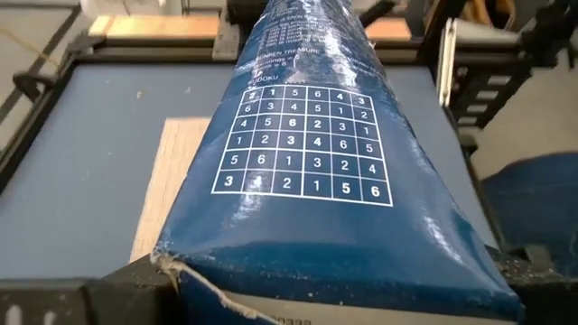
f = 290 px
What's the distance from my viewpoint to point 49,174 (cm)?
45.7 centimetres
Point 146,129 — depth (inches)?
20.1 inches
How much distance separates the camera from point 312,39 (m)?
0.109 metres
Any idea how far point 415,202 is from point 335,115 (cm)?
3.2 centimetres
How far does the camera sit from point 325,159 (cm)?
7.4 centimetres
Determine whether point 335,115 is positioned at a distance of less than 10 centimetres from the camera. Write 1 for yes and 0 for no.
1
